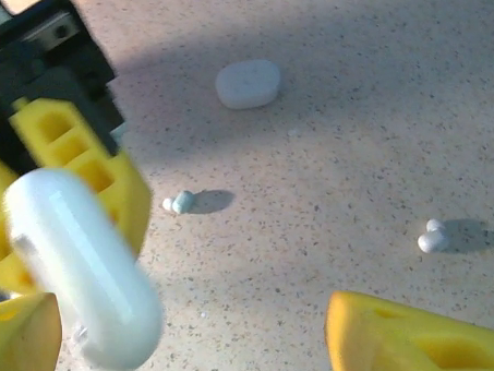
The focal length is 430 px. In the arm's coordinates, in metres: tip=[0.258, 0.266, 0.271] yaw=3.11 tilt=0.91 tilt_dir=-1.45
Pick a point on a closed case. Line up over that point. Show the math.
Closed case: pixel (248, 82)
Where the gripper would land: (256, 340)
Gap right in the image: about 0.009 m
Gap up in the image: about 0.213 m
Image right, in the arm's axes = (cos(yaw), sin(yaw)) = (cos(3.11), sin(3.11)) = (-1.000, 0.032)
Image up, in the arm's axes = (-sin(yaw), cos(yaw)) = (-0.032, -1.000)
Move = gap right * image right + gap up * image up = 0.009 * (-1.000, 0.032) + 0.213 * (-0.032, -1.000) = (-0.016, -0.213) m
Target = tip + move = (0.258, 0.266) + (-0.016, -0.213) = (0.242, 0.053) m
Distance to move = sqrt((-0.016)^2 + (-0.213)^2) = 0.214 m
Lined up before the move (within 0.02 m)? 0.214 >= 0.02, so no
